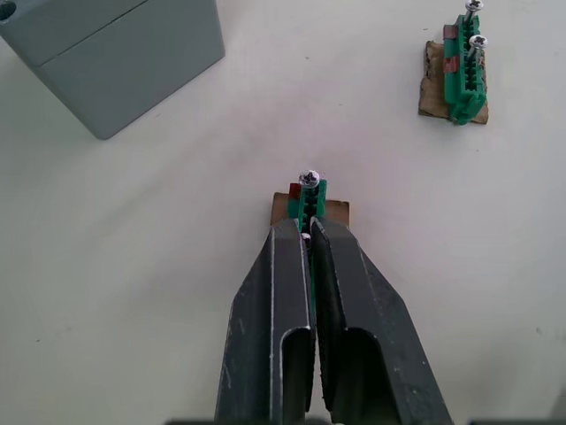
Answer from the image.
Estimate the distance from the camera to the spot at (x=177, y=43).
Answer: 6 inches
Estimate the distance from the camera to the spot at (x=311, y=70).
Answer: 6 inches
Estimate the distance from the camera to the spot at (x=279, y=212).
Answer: 5 inches
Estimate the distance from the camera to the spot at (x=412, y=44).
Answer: 7 inches
